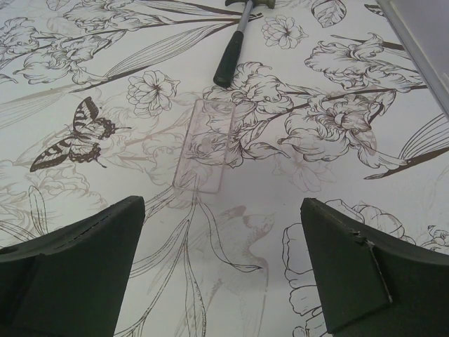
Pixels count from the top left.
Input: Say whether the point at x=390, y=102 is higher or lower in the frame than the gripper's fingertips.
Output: The point at x=390, y=102 is higher in the frame.
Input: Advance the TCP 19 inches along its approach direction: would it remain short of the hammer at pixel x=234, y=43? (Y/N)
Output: N
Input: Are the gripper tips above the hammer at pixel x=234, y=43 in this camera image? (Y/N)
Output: N.
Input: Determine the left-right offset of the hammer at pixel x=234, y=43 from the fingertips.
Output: 0.6 inches to the right to line up with the hammer at pixel x=234, y=43.
